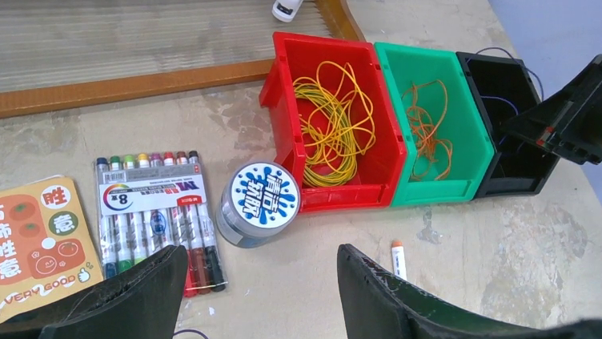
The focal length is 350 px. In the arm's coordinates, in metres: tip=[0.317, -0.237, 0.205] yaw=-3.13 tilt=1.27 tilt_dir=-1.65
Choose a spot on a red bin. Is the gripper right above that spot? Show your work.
Red bin: pixel (303, 50)
Going straight down, the gripper lands at: (207, 302)
Offset right in the picture ≈ 0.068 m
Offset up in the picture ≈ 0.250 m
Picture right, in the arm's axes = (cos(yaw), sin(yaw)) = (cos(-3.13), sin(-3.13)) = (-1.000, -0.012)
Picture up, in the arm's axes = (-sin(yaw), cos(yaw)) = (0.012, -1.000)
Move = offset right × picture right + offset up × picture up = 0.068 × (-1.000, -0.012) + 0.250 × (0.012, -1.000) = (-0.065, -0.251) m
Target = tip + move = (0.317, -0.237) + (-0.065, -0.251) = (0.252, -0.488) m
Length of the move = √((-0.065)² + (-0.251)²) = 0.259 m
Lined up (within 0.02 m)? 0.259 ≥ 0.02, so no
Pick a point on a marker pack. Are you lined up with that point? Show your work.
Marker pack: pixel (154, 215)
Going straight down, the gripper lands at: (207, 302)
Offset right in the picture ≈ -0.056 m
Offset up in the picture ≈ 0.072 m
Picture right, in the arm's axes = (cos(yaw), sin(yaw)) = (cos(-3.13), sin(-3.13)) = (-1.000, -0.012)
Picture up, in the arm's axes = (-sin(yaw), cos(yaw)) = (0.012, -1.000)
Move = offset right × picture right + offset up × picture up = -0.056 × (-1.000, -0.012) + 0.072 × (0.012, -1.000) = (0.057, -0.071) m
Target = tip + move = (0.317, -0.237) + (0.057, -0.071) = (0.374, -0.308) m
Length of the move = √(0.057² + (-0.071)²) = 0.091 m
Lined up (within 0.02 m)? 0.091 ≥ 0.02, so no
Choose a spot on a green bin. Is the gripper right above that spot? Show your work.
Green bin: pixel (414, 66)
Going straight down, the gripper lands at: (207, 302)
Offset right in the picture ≈ 0.216 m
Offset up in the picture ≈ 0.279 m
Picture right, in the arm's axes = (cos(yaw), sin(yaw)) = (cos(-3.13), sin(-3.13)) = (-1.000, -0.012)
Picture up, in the arm's axes = (-sin(yaw), cos(yaw)) = (0.012, -1.000)
Move = offset right × picture right + offset up × picture up = 0.216 × (-1.000, -0.012) + 0.279 × (0.012, -1.000) = (-0.213, -0.282) m
Target = tip + move = (0.317, -0.237) + (-0.213, -0.282) = (0.104, -0.519) m
Length of the move = √((-0.213)² + (-0.282)²) = 0.353 m
Lined up (within 0.02 m)? 0.353 ≥ 0.02, so no
